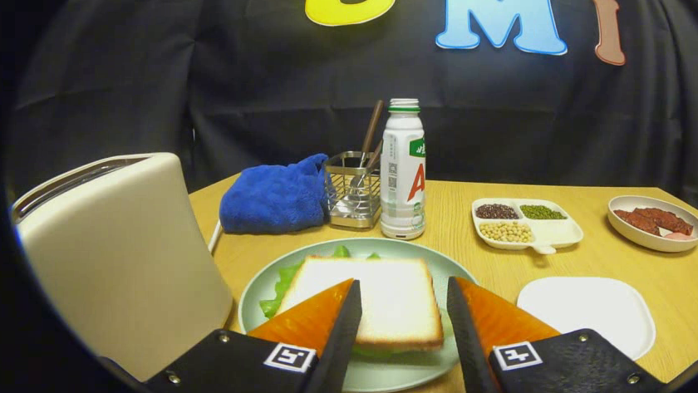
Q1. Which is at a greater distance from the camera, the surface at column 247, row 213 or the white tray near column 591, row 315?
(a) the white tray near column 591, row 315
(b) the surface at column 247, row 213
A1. b

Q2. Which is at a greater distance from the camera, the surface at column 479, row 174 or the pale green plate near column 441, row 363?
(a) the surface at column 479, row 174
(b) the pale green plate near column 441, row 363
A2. a

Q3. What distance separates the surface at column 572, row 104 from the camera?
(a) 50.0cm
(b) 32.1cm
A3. a

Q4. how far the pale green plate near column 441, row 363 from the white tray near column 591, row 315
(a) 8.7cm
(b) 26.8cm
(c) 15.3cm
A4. c

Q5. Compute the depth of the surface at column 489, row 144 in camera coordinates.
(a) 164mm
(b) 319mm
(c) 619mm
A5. c

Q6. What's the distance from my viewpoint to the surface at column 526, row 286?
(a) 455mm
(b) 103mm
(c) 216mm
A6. c

